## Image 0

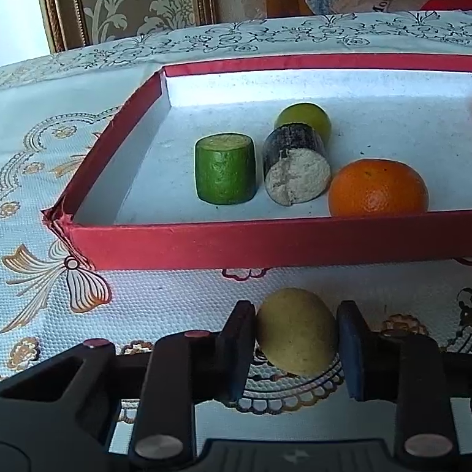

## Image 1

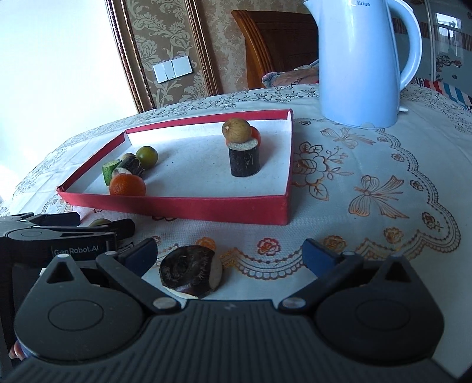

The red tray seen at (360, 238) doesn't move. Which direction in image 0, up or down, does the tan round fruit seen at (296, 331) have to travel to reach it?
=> up
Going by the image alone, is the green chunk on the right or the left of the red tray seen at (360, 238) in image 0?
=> left
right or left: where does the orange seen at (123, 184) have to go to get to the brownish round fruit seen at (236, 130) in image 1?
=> right
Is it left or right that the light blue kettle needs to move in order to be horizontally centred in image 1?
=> left
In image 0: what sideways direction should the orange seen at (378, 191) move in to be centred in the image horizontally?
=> left
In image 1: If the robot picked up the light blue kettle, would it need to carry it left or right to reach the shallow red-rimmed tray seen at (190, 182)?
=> left
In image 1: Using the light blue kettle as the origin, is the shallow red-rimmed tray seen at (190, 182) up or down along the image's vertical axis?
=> down
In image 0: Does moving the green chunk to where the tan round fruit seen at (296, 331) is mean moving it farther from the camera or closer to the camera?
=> closer
